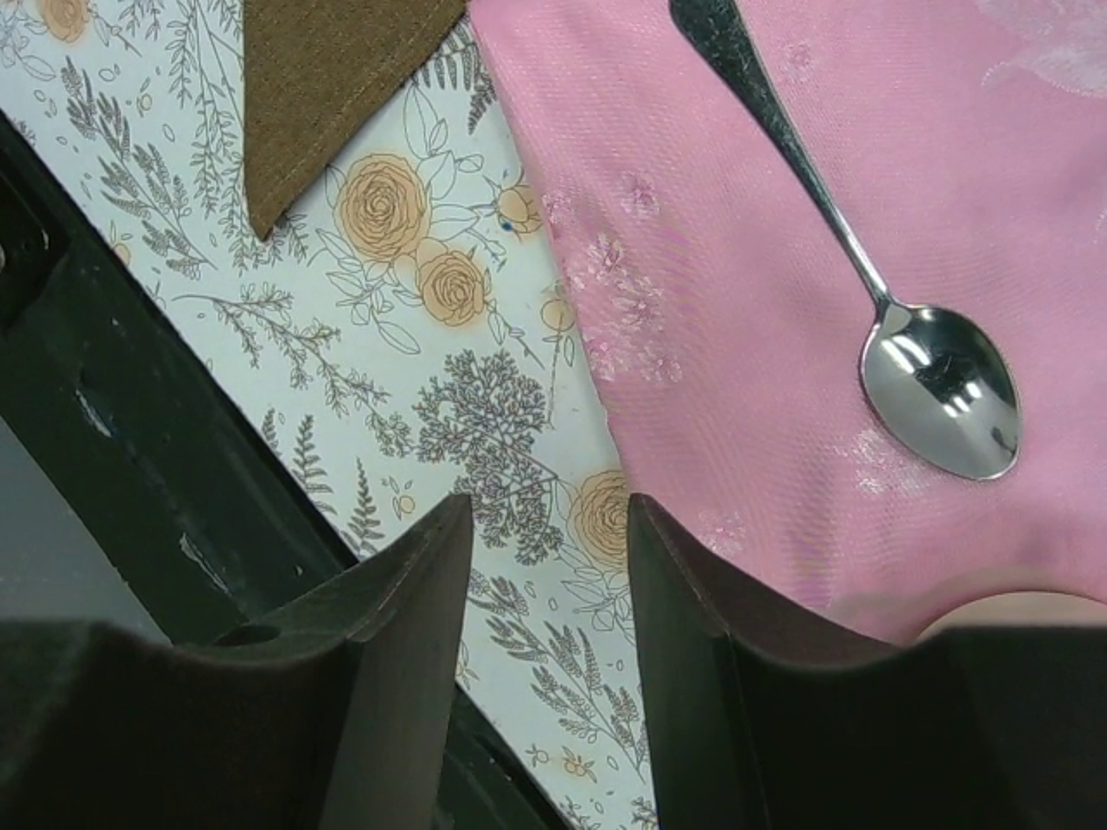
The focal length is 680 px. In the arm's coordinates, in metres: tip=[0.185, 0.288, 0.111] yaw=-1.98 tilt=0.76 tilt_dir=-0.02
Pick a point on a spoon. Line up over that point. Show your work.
Spoon: pixel (936, 379)
Going straight down, the gripper lands at: (629, 443)
Offset right in the image ≈ 0.086 m
Offset up in the image ≈ 0.024 m
Image right, in the arm's axes = (cos(yaw), sin(yaw)) = (cos(-1.98), sin(-1.98)) = (-0.398, -0.917)
Image up, in the arm's axes = (-sin(yaw), cos(yaw)) = (0.917, -0.398)
Move = offset right × image right + offset up × image up = 0.086 × (-0.398, -0.917) + 0.024 × (0.917, -0.398) = (-0.012, -0.088) m
Goal = tip + move = (0.185, 0.288) + (-0.012, -0.088) = (0.173, 0.200) m
Distance to move = √((-0.012)² + (-0.088)²) = 0.089 m
Lined up before moving (within 0.02 m)? 0.089 ≥ 0.02, so no
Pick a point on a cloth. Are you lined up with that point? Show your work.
Cloth: pixel (952, 116)
Going straight down, the gripper lands at: (629, 443)
Offset right in the image ≈ 0.086 m
Offset up in the image ≈ 0.096 m
Image right, in the arm's axes = (cos(yaw), sin(yaw)) = (cos(-1.98), sin(-1.98)) = (-0.398, -0.917)
Image up, in the arm's axes = (-sin(yaw), cos(yaw)) = (0.917, -0.398)
Move = offset right × image right + offset up × image up = 0.086 × (-0.398, -0.917) + 0.096 × (0.917, -0.398) = (0.054, -0.117) m
Goal = tip + move = (0.185, 0.288) + (0.054, -0.117) = (0.239, 0.171) m
Distance to move = √(0.054² + (-0.117)²) = 0.129 m
Lined up (within 0.02 m)? 0.129 ≥ 0.02, so no
